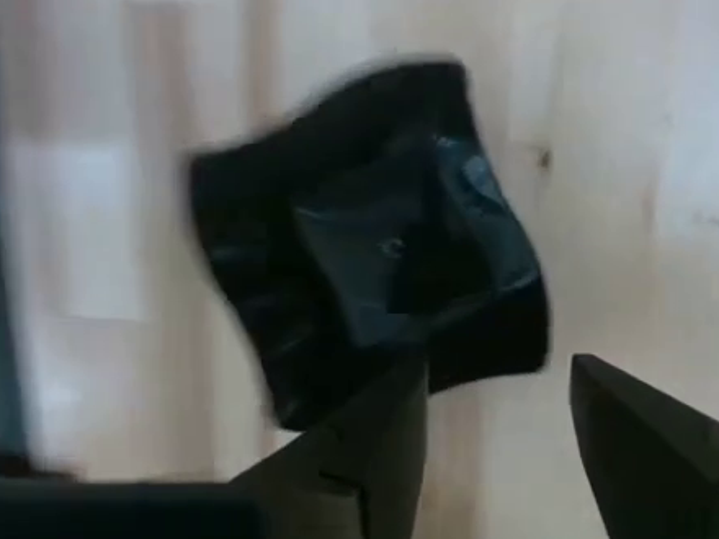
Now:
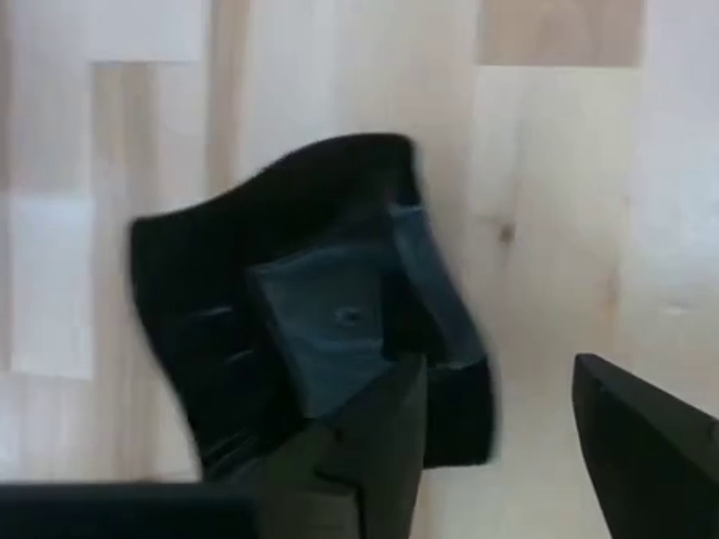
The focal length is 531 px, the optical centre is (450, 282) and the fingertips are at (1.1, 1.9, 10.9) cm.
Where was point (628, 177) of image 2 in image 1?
[660, 99]
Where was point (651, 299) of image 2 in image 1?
[686, 219]
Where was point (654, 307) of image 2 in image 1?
[689, 227]
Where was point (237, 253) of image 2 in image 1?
[285, 191]
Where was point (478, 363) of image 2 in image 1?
[532, 282]
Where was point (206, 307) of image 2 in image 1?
[259, 245]
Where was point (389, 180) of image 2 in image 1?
[436, 110]
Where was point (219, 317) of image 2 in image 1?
[271, 255]
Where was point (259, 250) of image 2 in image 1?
[304, 188]
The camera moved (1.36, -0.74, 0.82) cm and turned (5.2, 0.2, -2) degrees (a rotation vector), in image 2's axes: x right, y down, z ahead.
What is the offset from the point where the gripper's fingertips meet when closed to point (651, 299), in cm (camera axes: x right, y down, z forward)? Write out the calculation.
Match in image 1: (686, 219)
Lens distortion: small
Without the rotation = (686, 219) rotated by (-5.2, -0.2, 2) degrees = (684, 276)
Disparity in x = 684 - 651 = 33 px
Pixels from centre = 684 - 450 = 234 px
Depth = (focal length · move right - pixels from centre · move ahead) / disparity = (531 · 1.36 - 234 · 0.82) / 33 = (722.16 - 191.88) / 33 = 530.28 / 33 = 16.1 cm
Right of the camera = (x - centre x) · depth / focal length = (651 - 450) · 16.1 / 531 = 6.1 cm
Down from the camera = (y - centre y) · depth / focal length = (299 - 282) · 16.1 / 531 = 0.5 cm
From the fingertips = (right, down, depth) - fingertips = (6.1, 0.5, 16.1) - (1.1, 1.9, 10.9) = (5.0, -1.4, 5.2) cm
Between the fingers? no
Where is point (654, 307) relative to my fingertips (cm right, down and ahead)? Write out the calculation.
Match in image 1: (689, 227)
Lens distortion: small
Without the rotation = (689, 227) rotated by (-5.2, -0.2, 2) degrees = (687, 284)
Disparity in x = 687 - 654 = 33 px
Pixels from centre = 687 - 450 = 237 px
Depth = (focal length · move right - pixels from centre · move ahead) / disparity = (531 · 1.36 - 237 · 0.82) / 33 = (722.16 - 194.34) / 33 = 527.82 / 33 = 16.0 cm
Right of the camera = (x - centre x) · depth / focal length = (654 - 450) · 16.0 / 531 = 6.1 cm
Down from the camera = (y - centre y) · depth / focal length = (307 - 282) · 16.0 / 531 = 0.8 cm
From the fingertips = (right, down, depth) - fingertips = (6.1, 0.8, 16.0) - (1.1, 1.9, 10.9) = (5.0, -1.1, 5.1) cm
Between the fingers? no
